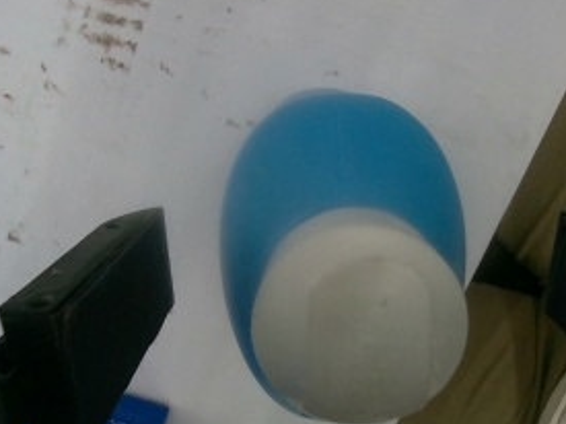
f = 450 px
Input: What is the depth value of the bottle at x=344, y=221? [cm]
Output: Looks like 6.8 cm.
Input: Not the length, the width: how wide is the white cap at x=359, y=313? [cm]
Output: Approximately 3.2 cm.
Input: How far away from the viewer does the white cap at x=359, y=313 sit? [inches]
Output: Looks like 2.3 in.
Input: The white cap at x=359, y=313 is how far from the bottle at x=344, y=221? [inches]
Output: Approximately 0.6 in.
